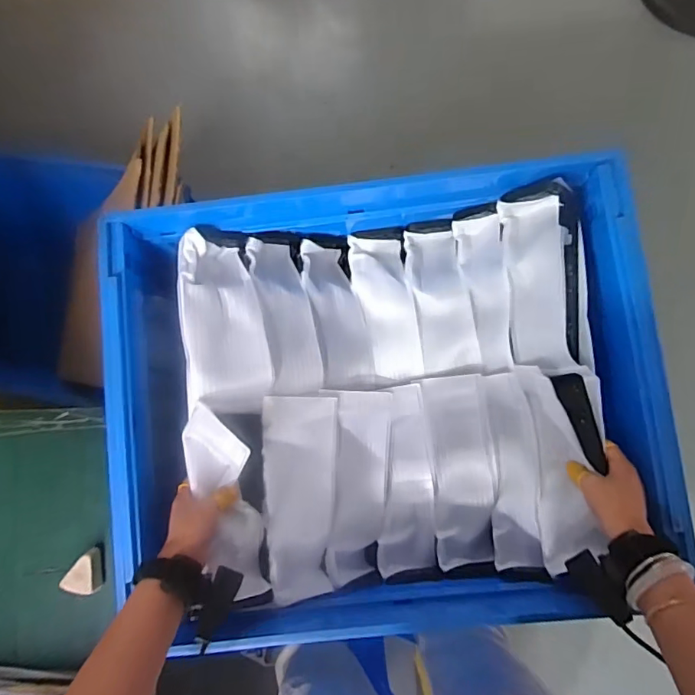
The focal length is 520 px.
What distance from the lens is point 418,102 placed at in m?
1.800

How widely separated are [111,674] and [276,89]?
5.897 ft

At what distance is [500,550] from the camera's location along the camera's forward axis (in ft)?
2.187

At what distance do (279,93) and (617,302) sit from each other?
5.154ft

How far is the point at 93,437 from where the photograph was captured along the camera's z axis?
2.155 feet

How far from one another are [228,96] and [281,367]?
1.462m

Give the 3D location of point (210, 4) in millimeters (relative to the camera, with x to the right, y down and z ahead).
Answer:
(-429, -1076, 1636)

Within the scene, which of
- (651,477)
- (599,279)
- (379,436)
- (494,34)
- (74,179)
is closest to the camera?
(651,477)

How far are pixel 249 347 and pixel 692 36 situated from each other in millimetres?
1793

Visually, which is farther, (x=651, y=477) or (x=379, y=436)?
(x=379, y=436)

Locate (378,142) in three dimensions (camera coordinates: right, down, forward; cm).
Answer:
(11.1, -73.3, 186.3)

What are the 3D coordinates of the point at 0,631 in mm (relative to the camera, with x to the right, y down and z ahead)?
(-428, 351, 642)

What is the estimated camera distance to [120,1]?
1584 mm

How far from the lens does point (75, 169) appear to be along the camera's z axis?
1.445m

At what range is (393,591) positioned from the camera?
2.182 feet

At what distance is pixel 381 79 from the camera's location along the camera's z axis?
176.4 cm

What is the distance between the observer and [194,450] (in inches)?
24.55

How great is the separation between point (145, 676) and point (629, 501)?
1.574 ft

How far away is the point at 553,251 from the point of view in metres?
0.593

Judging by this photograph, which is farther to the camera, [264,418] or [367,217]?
[367,217]

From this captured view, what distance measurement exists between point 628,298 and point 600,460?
18.1cm

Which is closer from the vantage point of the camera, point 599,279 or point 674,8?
point 599,279

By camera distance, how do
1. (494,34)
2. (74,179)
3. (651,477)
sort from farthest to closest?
(494,34) → (74,179) → (651,477)
